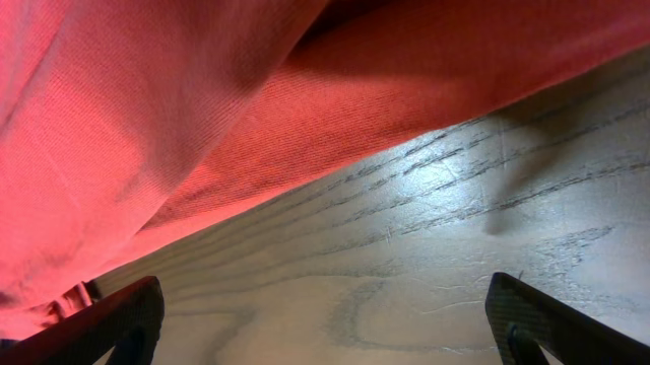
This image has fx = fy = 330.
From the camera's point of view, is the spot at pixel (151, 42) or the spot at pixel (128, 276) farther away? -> the spot at pixel (128, 276)
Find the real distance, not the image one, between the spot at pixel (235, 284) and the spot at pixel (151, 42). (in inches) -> about 4.8 inches
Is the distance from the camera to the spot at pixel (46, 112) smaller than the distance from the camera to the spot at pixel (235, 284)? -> yes
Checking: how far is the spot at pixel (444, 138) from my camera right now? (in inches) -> about 3.7 inches
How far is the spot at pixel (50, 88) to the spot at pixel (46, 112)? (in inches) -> about 0.4 inches
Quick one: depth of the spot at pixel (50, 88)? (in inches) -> about 4.2 inches
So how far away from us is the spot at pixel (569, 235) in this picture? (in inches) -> about 3.8 inches
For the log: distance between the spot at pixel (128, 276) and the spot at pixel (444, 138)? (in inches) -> about 8.1 inches
